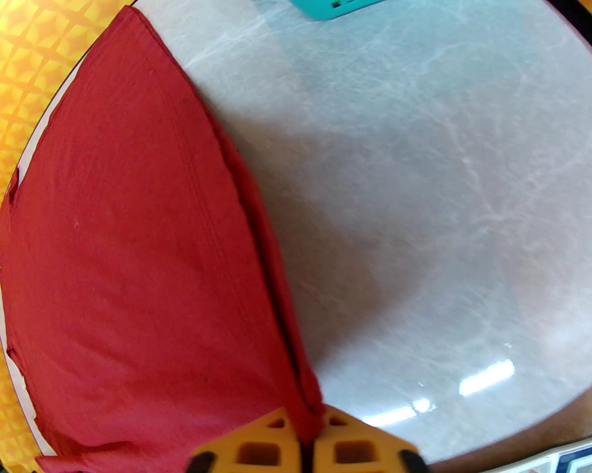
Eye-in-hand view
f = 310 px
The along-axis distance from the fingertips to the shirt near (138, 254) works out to 116 mm.
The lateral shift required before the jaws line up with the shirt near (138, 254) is 113 mm left.
